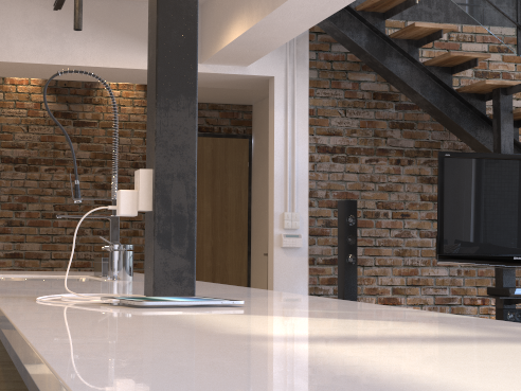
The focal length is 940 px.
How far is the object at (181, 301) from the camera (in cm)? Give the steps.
Endpoints: (100, 301), (244, 304)
Actual span ≈ 28.9 cm
Span in the image = √((244 − 100)² + (304 − 301)²) = 144 px
Depth = focal length × actual span ÷ span in the image = 940 × 28.9 ÷ 144 = 188.7 cm
